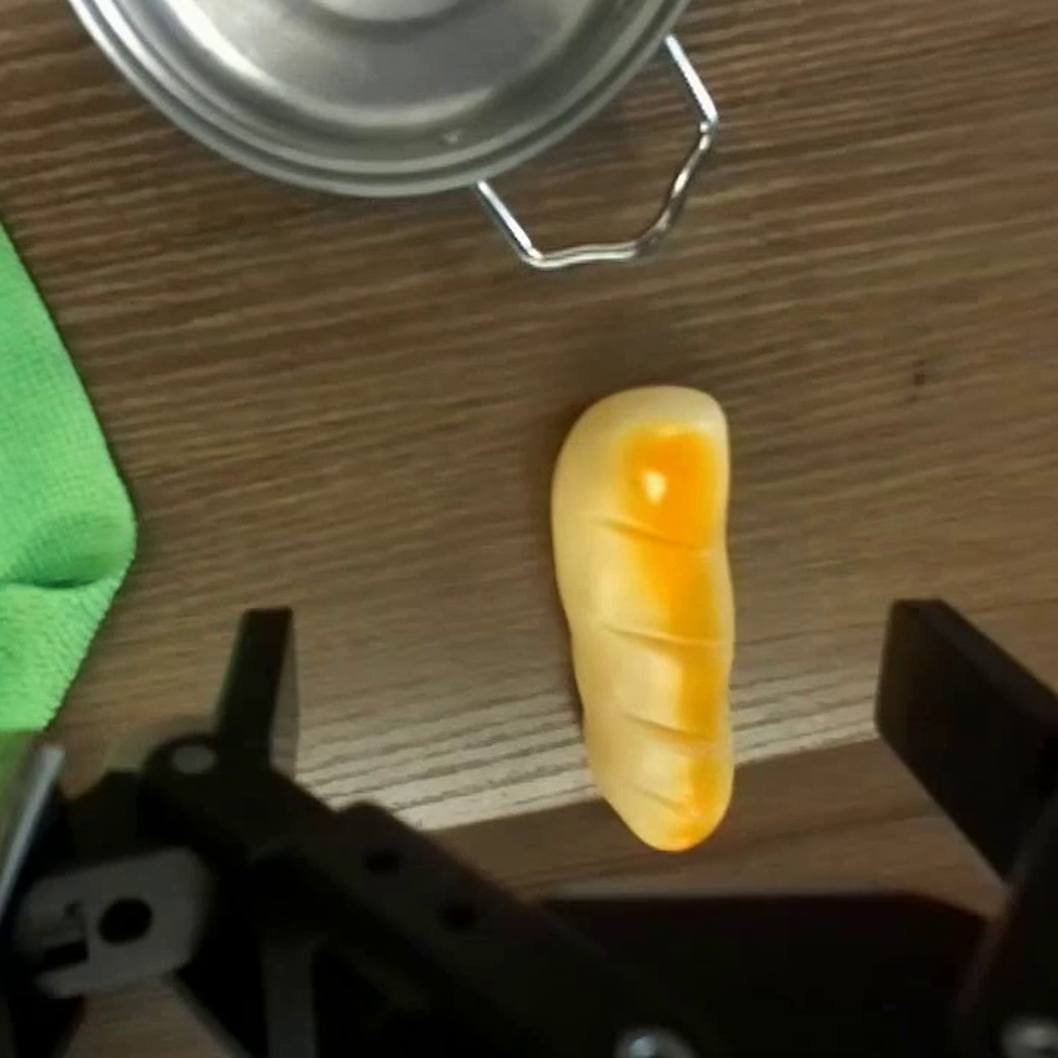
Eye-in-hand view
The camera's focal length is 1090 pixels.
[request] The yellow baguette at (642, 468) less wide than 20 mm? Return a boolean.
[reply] false
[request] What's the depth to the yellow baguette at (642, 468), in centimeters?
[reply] roughly 20.2 cm
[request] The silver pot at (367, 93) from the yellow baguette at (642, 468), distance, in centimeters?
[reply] roughly 8.3 cm
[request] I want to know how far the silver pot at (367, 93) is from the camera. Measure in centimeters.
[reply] roughly 18.8 cm
